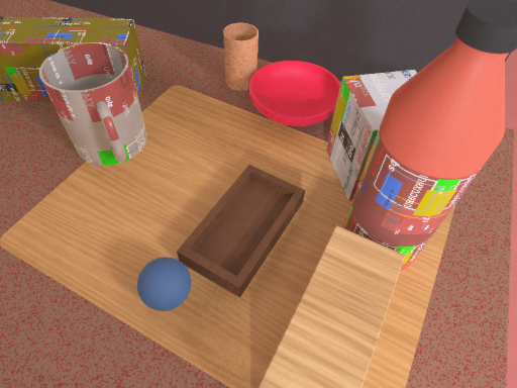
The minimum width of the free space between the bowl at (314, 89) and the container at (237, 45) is 0.8 centimetres.
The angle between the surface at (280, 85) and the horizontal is 30 degrees.
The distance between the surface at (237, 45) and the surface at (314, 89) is 10.5 centimetres.
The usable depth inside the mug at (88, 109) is 8.3 centimetres.
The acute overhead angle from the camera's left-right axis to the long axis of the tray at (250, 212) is 59 degrees.
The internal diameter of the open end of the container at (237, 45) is 3.6 centimetres.
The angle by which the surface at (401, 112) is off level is 63 degrees.
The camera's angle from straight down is 38 degrees.
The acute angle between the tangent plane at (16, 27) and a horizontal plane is 0 degrees.
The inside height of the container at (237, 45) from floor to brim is 6.1 centimetres.
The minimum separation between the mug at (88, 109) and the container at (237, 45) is 11.7 centimetres.
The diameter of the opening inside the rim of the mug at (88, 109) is 7.1 centimetres.
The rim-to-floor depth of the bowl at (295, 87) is 2.7 centimetres.
